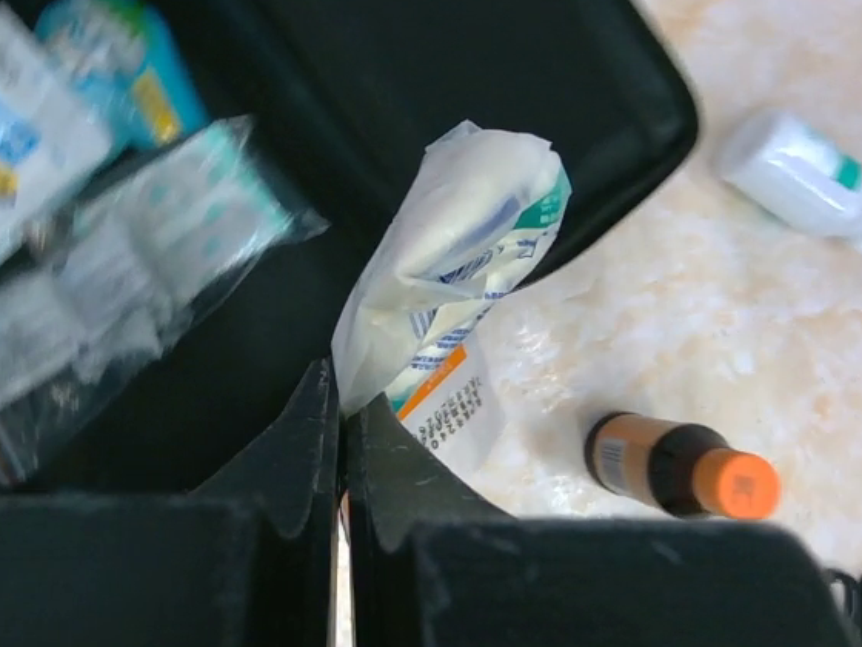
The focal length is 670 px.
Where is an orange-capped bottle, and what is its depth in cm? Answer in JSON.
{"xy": [664, 462], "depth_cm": 29.9}
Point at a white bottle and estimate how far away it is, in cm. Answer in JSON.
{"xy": [781, 162], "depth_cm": 34.8}
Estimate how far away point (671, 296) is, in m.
0.378
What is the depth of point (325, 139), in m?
0.295
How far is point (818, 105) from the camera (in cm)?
40.0
